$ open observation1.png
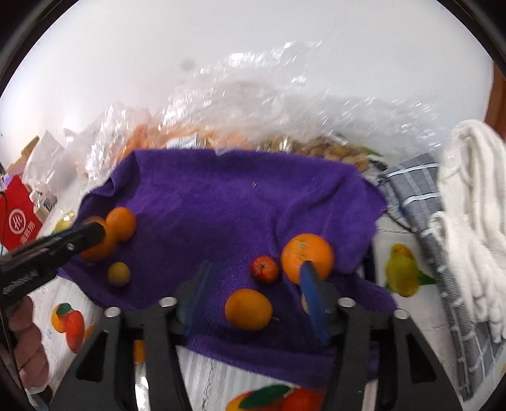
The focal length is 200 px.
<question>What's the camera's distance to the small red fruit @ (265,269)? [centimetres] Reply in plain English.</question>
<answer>The small red fruit @ (265,269) has a depth from the camera of 14.7 cm.</answer>
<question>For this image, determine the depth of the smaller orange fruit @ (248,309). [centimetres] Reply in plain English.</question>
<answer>The smaller orange fruit @ (248,309) lies at roughly 11.8 cm from the camera.</answer>
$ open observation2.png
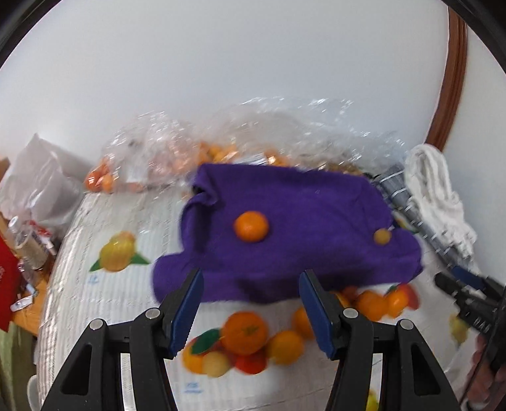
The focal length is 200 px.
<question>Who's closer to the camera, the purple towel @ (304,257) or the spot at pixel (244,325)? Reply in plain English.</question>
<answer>Comparing how far the purple towel @ (304,257) and the spot at pixel (244,325) are from the camera, the nearer is the spot at pixel (244,325).</answer>
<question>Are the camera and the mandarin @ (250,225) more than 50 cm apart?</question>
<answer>no</answer>
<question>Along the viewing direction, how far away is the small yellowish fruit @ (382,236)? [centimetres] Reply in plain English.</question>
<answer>The small yellowish fruit @ (382,236) has a depth from the camera of 26.9 cm.</answer>
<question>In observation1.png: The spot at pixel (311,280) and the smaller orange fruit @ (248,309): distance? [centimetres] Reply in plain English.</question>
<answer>The spot at pixel (311,280) and the smaller orange fruit @ (248,309) are 5.1 cm apart.</answer>
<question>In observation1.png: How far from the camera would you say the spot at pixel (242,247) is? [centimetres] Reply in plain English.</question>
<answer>The estimated depth of the spot at pixel (242,247) from the camera is 17.9 cm.</answer>
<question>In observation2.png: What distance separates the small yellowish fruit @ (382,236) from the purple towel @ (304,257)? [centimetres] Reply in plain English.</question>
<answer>Between the small yellowish fruit @ (382,236) and the purple towel @ (304,257), the distance is 14.0 cm.</answer>
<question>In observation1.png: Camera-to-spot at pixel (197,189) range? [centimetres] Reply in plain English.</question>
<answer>The spot at pixel (197,189) lies at roughly 23.4 cm from the camera.</answer>
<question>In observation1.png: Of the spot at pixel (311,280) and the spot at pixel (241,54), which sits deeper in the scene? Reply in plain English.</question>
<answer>Of the spot at pixel (311,280) and the spot at pixel (241,54), the one sitting further away is the spot at pixel (241,54).</answer>
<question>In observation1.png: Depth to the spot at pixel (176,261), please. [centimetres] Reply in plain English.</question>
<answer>The estimated depth of the spot at pixel (176,261) from the camera is 17.1 cm.</answer>
